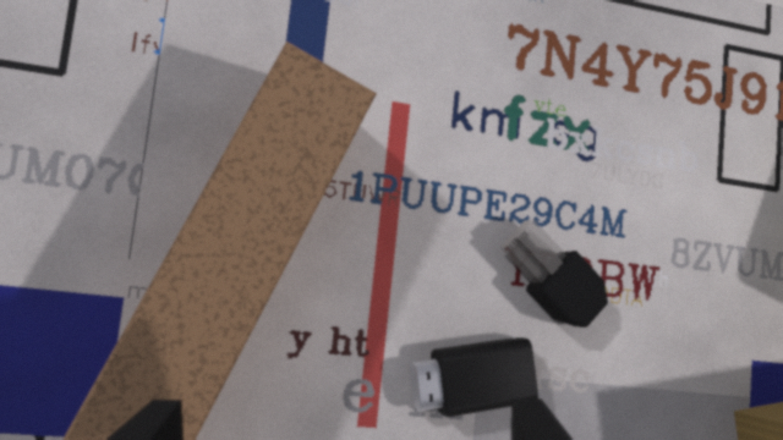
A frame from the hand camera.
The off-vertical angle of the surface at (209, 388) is 89°.
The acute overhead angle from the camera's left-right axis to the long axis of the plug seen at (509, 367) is 7°.
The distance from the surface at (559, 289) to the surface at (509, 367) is 0.027 metres.
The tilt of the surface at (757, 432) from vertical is 0°.
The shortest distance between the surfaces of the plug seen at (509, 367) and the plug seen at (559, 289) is 0.011 metres.
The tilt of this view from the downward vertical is 15°.
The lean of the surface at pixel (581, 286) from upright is 90°.
